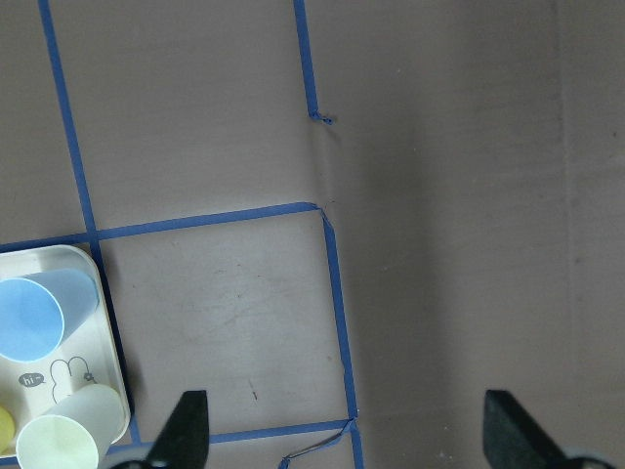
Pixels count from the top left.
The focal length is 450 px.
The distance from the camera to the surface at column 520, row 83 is 43.3 cm.
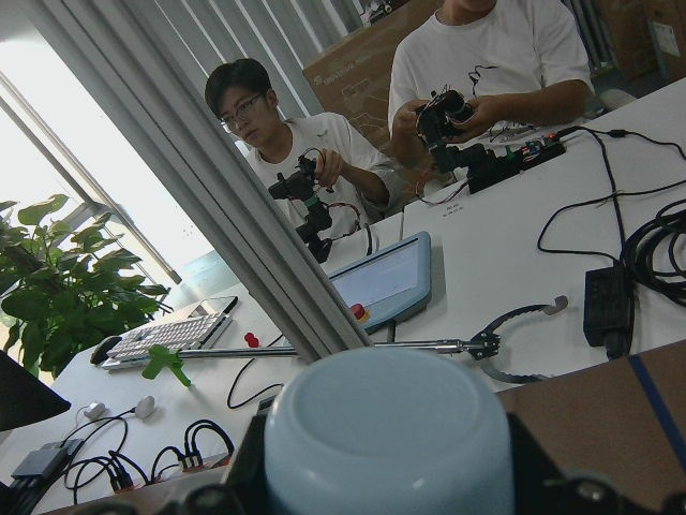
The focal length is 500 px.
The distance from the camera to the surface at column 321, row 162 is 121.3 cm.
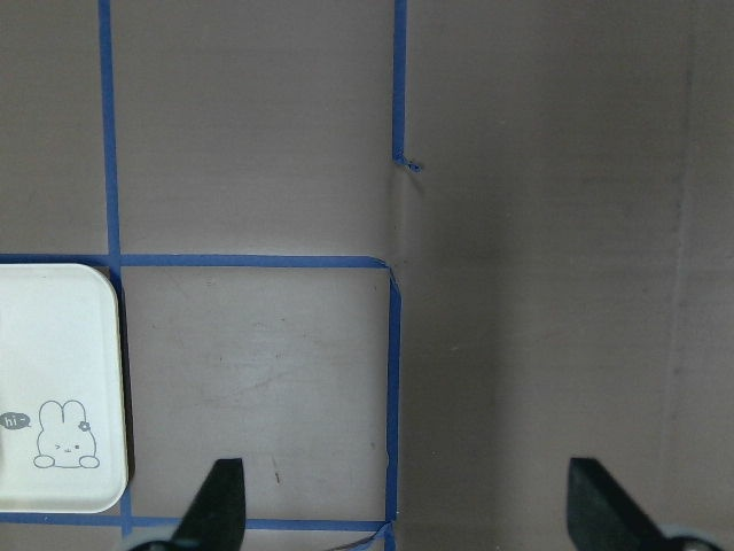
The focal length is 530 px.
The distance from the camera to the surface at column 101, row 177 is 44.9 cm.
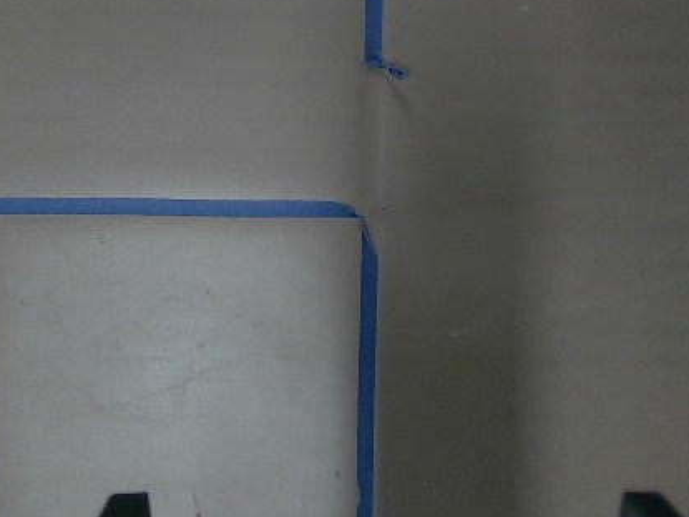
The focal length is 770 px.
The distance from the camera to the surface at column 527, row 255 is 46.0 cm.
